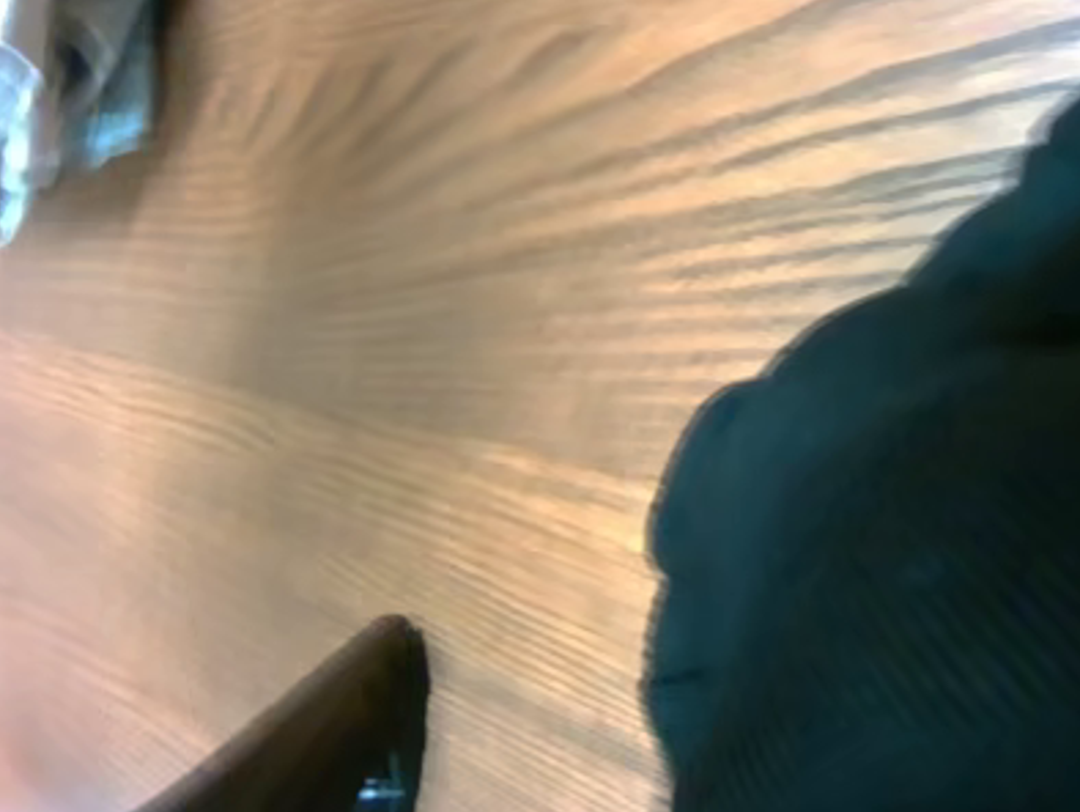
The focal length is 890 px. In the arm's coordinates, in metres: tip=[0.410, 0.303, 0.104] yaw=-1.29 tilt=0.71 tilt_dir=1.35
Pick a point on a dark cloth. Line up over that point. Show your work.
Dark cloth: at (1073, 530)
Spot straight below the gripper: (946, 464)
Gap right in the image ≈ 0.042 m
Gap up in the image ≈ 0.021 m, after correcting for the viewing angle (in raw pixels, the point is below the landing spot)
Image right, in the arm's axes = (cos(yaw), sin(yaw)) = (cos(-1.29), sin(-1.29)) = (0.277, -0.961)
Image up, in the arm's axes = (-sin(yaw), cos(yaw)) = (0.961, 0.277)
Move = gap right × image right + gap up × image up = 0.042 × (0.277, -0.961) + 0.021 × (0.961, 0.277) = (0.032, -0.035) m
New position = tip + move = (0.410, 0.303) + (0.032, -0.035) = (0.442, 0.268) m
Length of the move = √(0.032² + (-0.035)²) = 0.047 m
Lined up before the move (within 0.02 m)? 0.047 ≥ 0.02, so no
